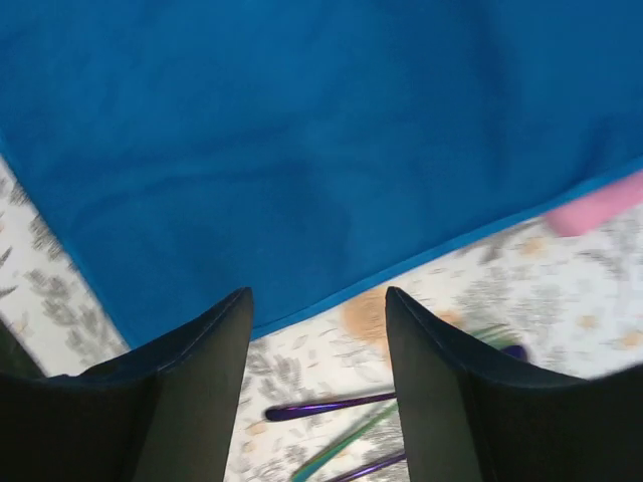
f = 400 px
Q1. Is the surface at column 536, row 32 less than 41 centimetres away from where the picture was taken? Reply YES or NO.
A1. YES

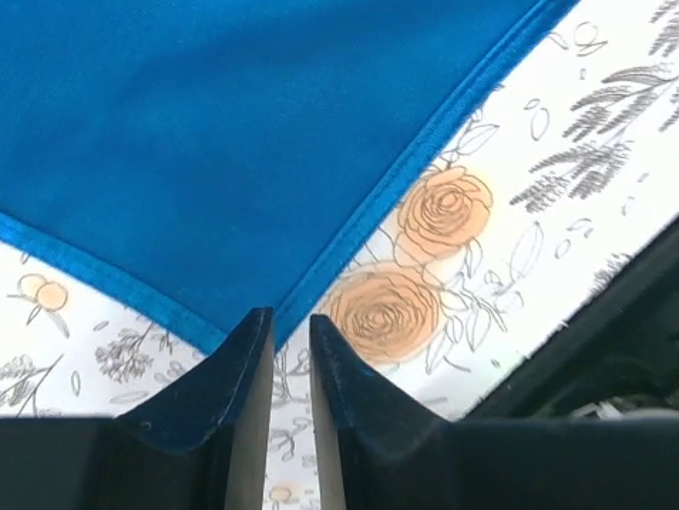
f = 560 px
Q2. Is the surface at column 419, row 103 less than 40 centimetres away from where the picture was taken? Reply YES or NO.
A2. YES

